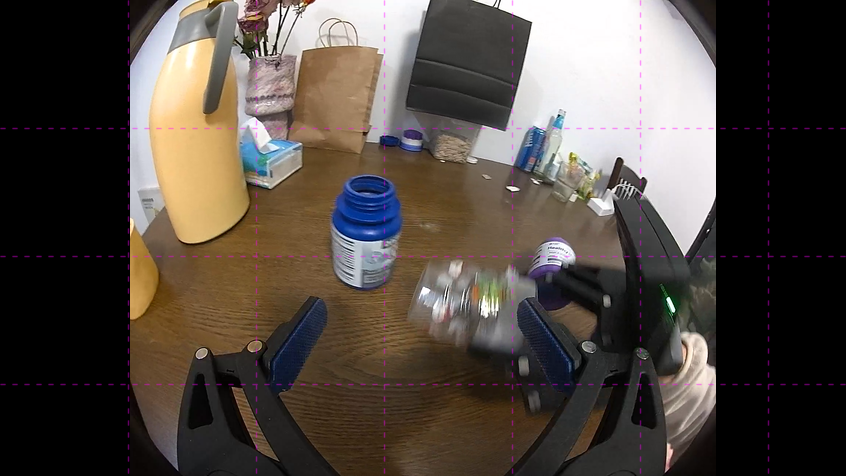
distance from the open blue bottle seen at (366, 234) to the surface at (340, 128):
0.41 m
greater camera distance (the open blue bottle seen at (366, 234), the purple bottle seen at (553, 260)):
The purple bottle
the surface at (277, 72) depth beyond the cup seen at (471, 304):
0.17 m
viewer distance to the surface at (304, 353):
0.08 m
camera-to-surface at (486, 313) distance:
0.15 m
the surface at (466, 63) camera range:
0.39 m
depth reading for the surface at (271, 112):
0.38 m
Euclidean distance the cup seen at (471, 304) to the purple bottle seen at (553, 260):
0.13 m
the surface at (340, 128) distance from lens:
0.46 m
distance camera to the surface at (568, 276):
0.17 m
